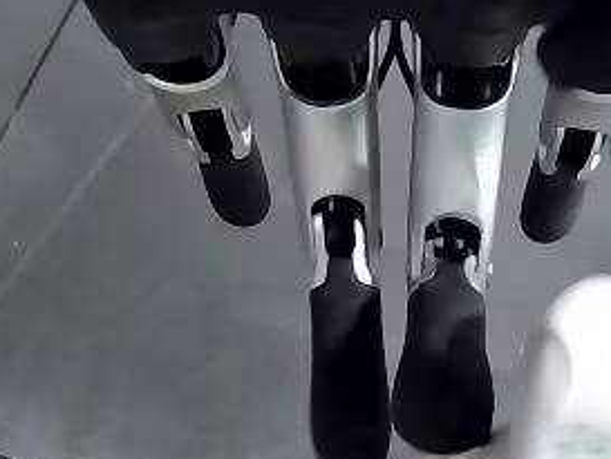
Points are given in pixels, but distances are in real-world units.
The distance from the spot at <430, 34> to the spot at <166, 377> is 359 mm.
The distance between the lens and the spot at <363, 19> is 74 mm.
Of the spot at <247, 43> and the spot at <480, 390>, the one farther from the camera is the spot at <247, 43>.
